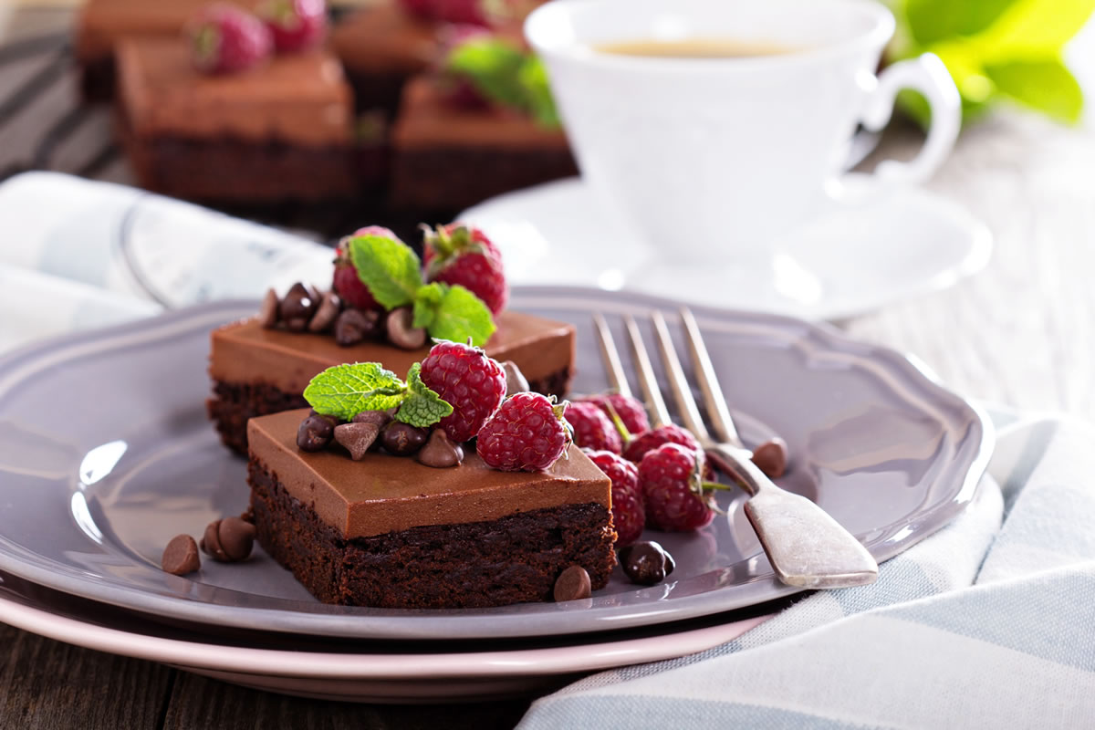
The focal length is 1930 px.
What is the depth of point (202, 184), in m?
0.692
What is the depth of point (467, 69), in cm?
65.4
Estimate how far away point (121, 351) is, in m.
0.427
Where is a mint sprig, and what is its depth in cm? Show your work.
Location: (374, 393)
Endpoints: (307, 385), (451, 406)
Size in the image = sqrt((451 - 307)**2 + (406 - 385)**2) = 146 px
Actual size ~ 2.7 cm
Depth = focal length * actual size / size in the image = 1930 * 2.7 / 146 = 35.7 cm
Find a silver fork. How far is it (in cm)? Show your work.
Location: (766, 504)
Endpoints: (600, 316), (845, 587)
Size in the image = sqrt((845 - 600)**2 + (587 - 316)**2) = 365 px
Actual size ~ 6.6 cm
Depth = focal length * actual size / size in the image = 1930 * 6.6 / 365 = 34.9 cm
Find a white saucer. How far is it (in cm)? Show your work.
Location: (779, 285)
Endpoints: (464, 219), (985, 258)
Size in the image = sqrt((985 - 464)**2 + (258 - 219)**2) = 522 px
Actual size ~ 14.2 cm
Depth = focal length * actual size / size in the image = 1930 * 14.2 / 522 = 52.5 cm
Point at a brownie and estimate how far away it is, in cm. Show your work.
Location: (425, 525)
Endpoints: (251, 505), (612, 544)
Size in the image = sqrt((612 - 251)**2 + (544 - 505)**2) = 363 px
Actual size ~ 6.6 cm
Depth = focal length * actual size / size in the image = 1930 * 6.6 / 363 = 35.1 cm
